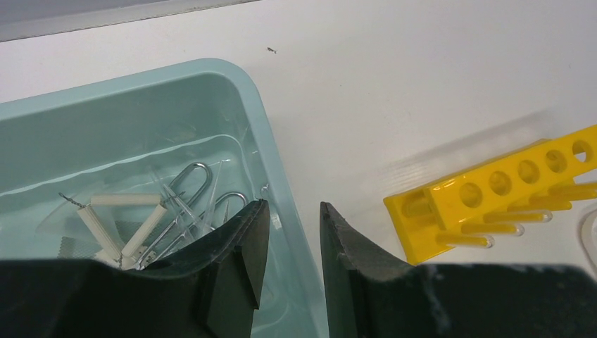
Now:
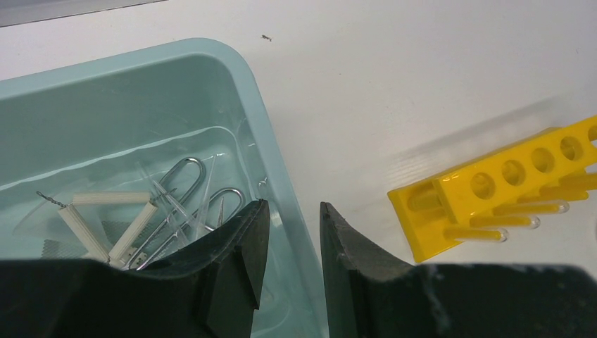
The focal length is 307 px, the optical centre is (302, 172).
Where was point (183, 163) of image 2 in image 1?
[191, 167]
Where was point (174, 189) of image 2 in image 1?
[183, 192]
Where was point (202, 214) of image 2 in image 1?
[208, 216]
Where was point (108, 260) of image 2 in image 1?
[120, 258]
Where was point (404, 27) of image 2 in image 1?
[403, 41]
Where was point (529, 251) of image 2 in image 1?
[518, 258]
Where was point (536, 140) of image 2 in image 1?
[523, 152]
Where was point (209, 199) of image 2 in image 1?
[215, 202]
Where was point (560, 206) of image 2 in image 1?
[544, 215]
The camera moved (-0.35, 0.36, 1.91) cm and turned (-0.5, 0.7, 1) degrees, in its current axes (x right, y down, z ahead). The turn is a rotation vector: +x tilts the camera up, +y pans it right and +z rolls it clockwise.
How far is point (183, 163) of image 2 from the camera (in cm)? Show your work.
In image 1: (191, 167)
Lens distortion: small
With the camera's turn undone = (191, 167) rotated by (0.5, -0.7, -1) degrees = (187, 166)
Disparity in x = 187 - 183 = 4 px, too small to triangulate
Depth ~ 30.0 cm
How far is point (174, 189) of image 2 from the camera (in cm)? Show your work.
In image 1: (183, 192)
Lens distortion: small
With the camera's turn undone = (183, 192) rotated by (0.5, -0.7, -1) degrees = (179, 192)
Disparity in x = 179 - 174 = 5 px, too small to triangulate
Depth ~ 29.3 cm
